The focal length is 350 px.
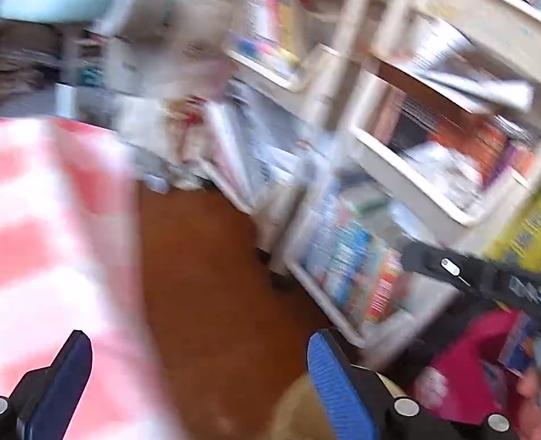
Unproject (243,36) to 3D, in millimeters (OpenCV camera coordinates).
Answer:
(-43, -405, 706)

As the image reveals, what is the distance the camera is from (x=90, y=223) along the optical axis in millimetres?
299

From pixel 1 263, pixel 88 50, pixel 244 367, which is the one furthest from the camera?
pixel 88 50

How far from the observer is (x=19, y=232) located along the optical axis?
193 mm

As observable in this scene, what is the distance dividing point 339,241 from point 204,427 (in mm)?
431

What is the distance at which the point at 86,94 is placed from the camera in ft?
2.563

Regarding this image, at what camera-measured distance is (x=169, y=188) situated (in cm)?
97.2

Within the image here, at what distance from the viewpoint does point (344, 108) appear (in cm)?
67.3

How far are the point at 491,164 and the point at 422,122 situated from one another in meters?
0.142

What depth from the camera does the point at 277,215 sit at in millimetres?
787

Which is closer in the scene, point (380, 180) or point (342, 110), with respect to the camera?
point (380, 180)

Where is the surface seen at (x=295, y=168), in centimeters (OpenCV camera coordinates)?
(5.4, -10.7, 72.9)

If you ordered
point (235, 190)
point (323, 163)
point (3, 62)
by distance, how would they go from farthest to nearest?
point (3, 62) > point (235, 190) > point (323, 163)

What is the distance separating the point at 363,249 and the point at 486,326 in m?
0.355

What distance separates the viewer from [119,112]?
0.814 meters

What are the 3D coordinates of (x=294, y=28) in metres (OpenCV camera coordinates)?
(0.067, -0.394, 0.656)

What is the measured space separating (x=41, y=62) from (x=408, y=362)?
1.528m

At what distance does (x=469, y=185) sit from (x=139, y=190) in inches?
31.79

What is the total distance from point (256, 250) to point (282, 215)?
14.9 centimetres

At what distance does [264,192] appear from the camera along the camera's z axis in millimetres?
794

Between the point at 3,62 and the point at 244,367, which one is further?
the point at 3,62

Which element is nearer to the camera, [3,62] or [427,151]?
[427,151]

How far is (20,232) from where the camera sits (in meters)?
0.194
